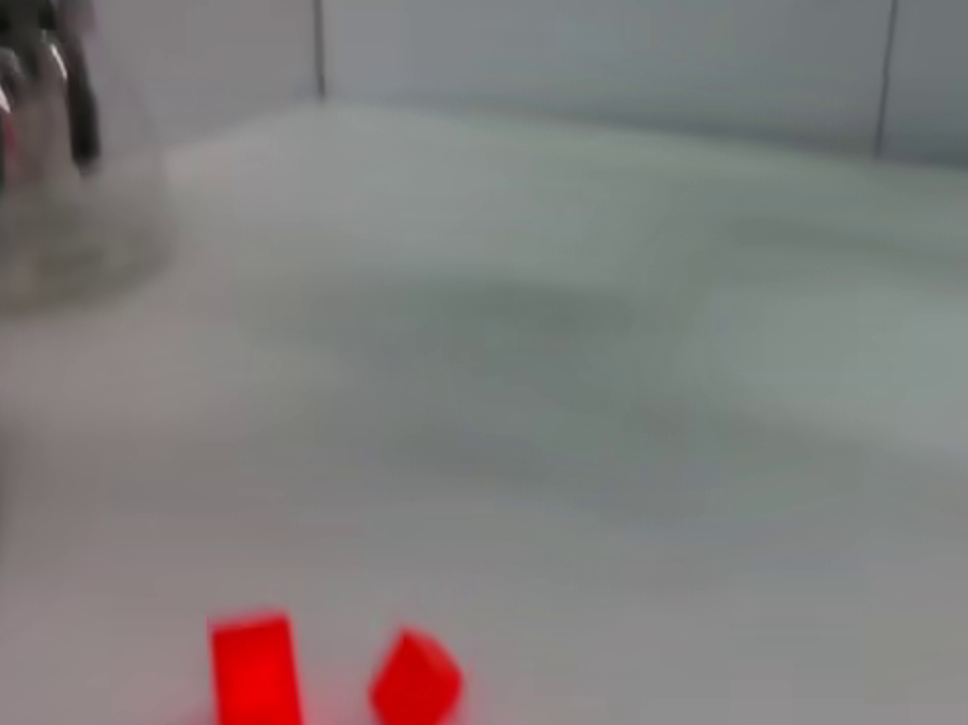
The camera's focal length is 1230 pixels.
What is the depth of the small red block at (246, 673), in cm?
23.7
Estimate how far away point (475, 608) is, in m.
0.306
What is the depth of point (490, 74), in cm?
85.6
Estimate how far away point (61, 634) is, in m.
0.290
